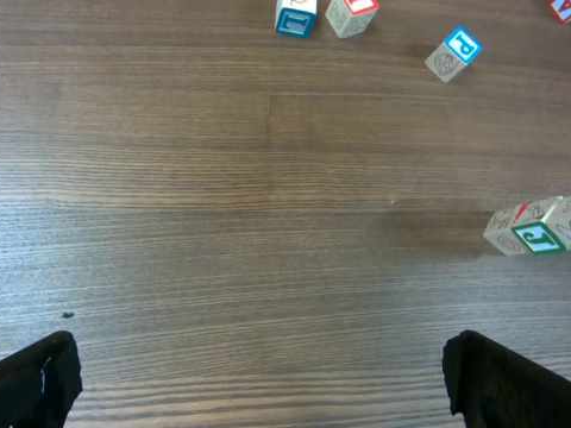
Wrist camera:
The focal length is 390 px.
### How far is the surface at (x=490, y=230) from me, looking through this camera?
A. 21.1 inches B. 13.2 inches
B. 13.2 inches

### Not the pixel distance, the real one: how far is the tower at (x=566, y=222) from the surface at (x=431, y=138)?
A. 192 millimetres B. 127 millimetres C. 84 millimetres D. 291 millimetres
B. 127 millimetres

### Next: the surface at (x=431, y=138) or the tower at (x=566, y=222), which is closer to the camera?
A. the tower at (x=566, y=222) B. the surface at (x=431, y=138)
A. the tower at (x=566, y=222)

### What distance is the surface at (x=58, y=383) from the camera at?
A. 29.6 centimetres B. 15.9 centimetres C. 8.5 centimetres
C. 8.5 centimetres

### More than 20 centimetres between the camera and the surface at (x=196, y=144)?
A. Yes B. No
A. Yes

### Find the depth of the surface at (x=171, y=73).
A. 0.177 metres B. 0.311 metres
B. 0.311 metres

